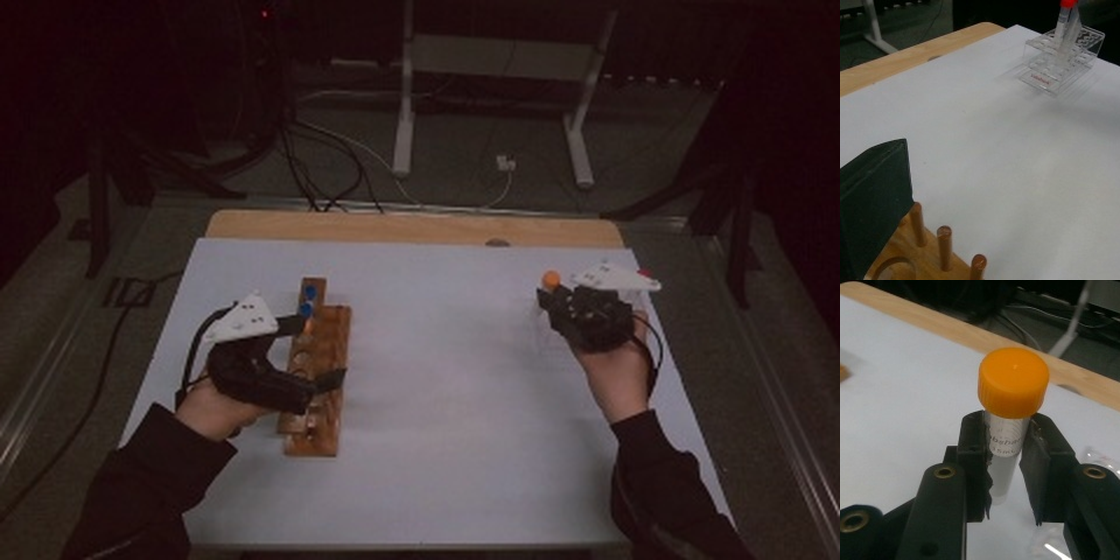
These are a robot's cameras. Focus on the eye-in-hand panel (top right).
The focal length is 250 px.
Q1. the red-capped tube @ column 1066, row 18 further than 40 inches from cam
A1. no

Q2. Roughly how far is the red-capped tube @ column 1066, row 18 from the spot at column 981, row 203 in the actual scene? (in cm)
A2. 35.2 centimetres

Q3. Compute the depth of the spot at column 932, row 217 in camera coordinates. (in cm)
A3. 26.4 centimetres

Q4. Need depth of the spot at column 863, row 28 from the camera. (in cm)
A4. 195.4 centimetres

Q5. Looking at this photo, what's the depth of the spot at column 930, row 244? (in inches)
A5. 8.9 inches

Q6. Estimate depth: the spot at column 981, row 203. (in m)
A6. 0.277 metres

